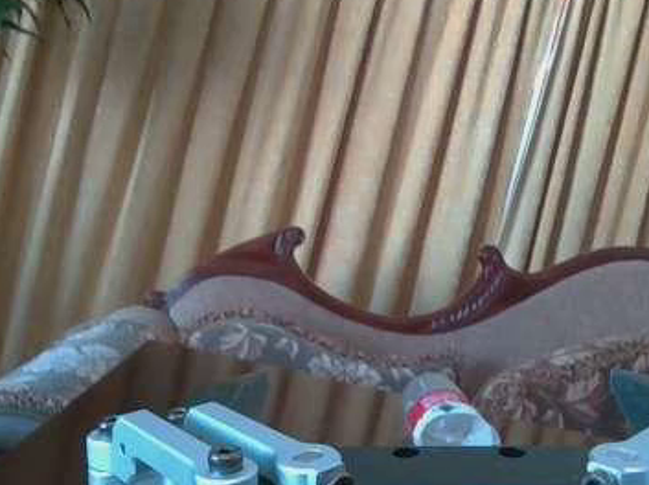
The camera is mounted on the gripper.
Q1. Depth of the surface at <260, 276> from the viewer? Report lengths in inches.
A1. approximately 79.4 in

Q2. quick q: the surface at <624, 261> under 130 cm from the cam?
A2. no

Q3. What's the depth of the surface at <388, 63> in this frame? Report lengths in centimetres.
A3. approximately 252.5 cm

